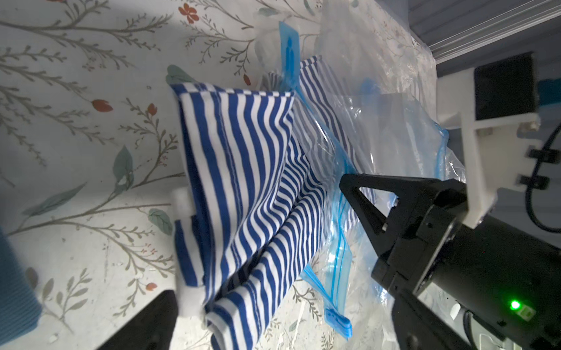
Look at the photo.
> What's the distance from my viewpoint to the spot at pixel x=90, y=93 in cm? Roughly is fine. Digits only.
14
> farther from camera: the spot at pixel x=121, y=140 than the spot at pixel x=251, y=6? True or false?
false
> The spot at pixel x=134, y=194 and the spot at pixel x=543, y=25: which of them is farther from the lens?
spot at pixel x=543, y=25
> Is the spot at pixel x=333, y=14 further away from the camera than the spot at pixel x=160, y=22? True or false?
true
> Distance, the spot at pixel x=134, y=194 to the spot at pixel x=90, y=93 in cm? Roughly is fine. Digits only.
6
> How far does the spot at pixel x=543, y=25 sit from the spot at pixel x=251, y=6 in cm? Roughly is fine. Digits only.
66
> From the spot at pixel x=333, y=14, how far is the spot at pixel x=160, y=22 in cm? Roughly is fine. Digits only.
24
